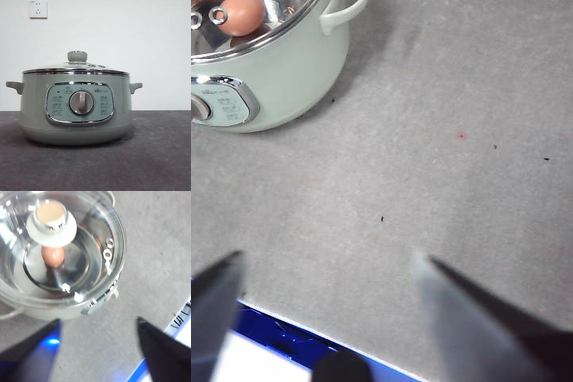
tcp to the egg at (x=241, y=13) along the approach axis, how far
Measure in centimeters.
31 cm
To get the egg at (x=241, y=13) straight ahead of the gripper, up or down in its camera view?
up
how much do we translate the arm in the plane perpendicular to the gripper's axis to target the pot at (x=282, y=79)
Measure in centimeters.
5 cm left, then 5 cm up
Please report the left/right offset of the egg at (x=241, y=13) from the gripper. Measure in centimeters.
10 cm left
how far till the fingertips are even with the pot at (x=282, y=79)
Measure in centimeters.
26 cm
